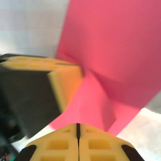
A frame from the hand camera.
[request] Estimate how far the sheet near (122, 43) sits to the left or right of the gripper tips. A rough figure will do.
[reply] 3 cm to the right
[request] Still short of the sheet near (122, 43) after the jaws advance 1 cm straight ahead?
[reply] yes
